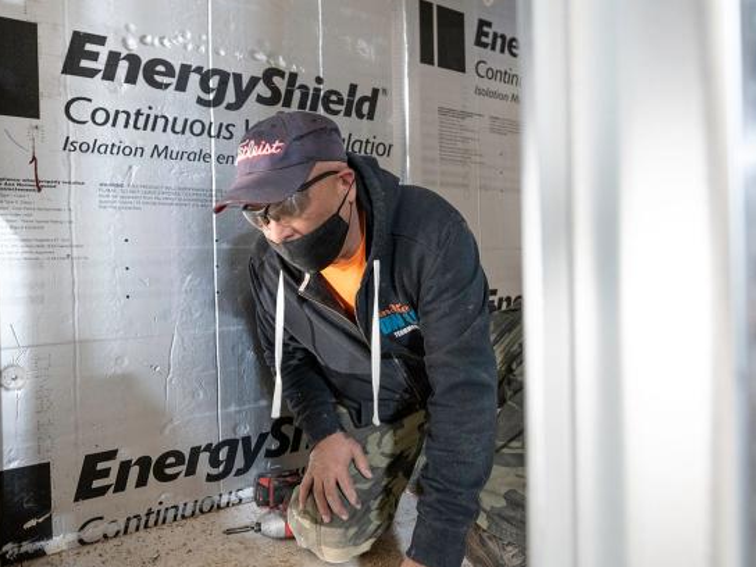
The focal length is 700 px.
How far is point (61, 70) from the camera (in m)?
1.212
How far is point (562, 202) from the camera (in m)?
0.402
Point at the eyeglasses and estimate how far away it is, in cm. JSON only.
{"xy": [285, 204], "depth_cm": 107.1}
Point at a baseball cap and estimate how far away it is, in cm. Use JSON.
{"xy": [281, 156], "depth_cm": 107.5}
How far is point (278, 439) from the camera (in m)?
1.458
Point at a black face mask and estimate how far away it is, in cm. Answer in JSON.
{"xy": [317, 242], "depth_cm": 109.7}
